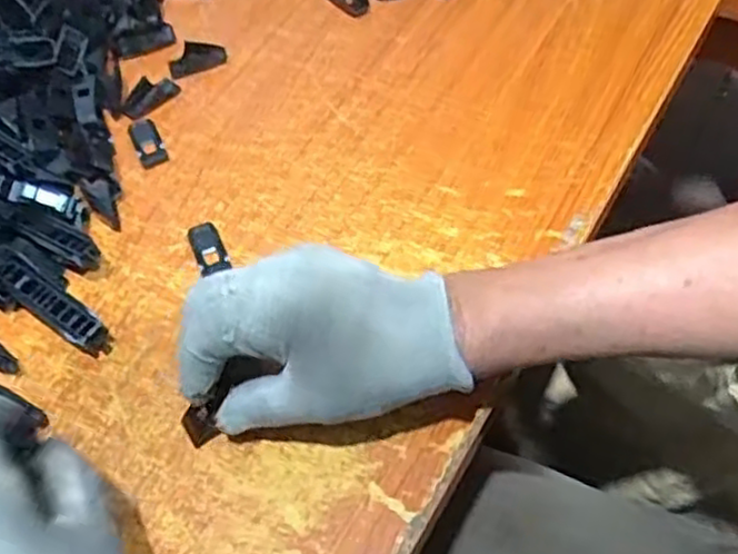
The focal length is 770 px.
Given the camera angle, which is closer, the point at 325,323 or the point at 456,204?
the point at 325,323

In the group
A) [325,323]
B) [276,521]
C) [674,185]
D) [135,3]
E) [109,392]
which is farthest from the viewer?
[674,185]

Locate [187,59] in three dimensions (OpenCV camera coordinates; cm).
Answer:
(-13.0, -15.5, 55.1)

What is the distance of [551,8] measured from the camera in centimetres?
57.1

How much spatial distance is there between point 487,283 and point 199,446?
166mm

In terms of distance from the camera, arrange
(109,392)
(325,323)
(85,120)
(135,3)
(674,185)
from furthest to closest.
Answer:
(674,185), (135,3), (85,120), (109,392), (325,323)

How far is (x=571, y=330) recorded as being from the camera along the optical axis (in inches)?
13.46

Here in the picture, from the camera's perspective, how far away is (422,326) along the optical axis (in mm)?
338

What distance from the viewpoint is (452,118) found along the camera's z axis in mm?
511

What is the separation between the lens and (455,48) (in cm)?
54.9

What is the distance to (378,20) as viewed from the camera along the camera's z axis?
56.9cm

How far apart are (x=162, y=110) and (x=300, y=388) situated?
0.273 m

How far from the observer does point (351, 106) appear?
52.1cm

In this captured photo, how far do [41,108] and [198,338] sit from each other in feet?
0.838

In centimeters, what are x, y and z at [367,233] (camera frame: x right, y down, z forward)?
(-0.1, -2.6, 46.0)

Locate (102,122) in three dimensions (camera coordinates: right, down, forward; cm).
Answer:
(-18.1, -10.4, 51.8)

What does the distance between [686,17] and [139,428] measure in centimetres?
46.1

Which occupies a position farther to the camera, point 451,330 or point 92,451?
point 92,451

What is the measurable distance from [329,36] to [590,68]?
18.4cm

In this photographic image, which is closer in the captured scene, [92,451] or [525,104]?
[92,451]

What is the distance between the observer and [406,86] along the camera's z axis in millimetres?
529

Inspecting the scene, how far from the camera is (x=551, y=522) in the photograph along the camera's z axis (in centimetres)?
47.3

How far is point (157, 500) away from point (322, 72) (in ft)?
1.034
